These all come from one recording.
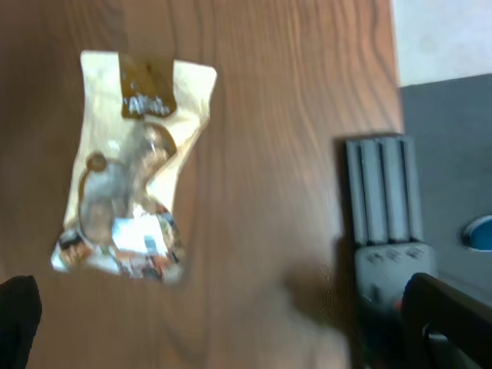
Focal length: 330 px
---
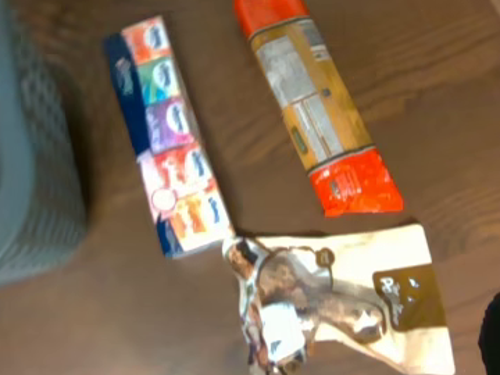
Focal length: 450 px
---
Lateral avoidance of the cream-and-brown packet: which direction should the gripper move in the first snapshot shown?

right

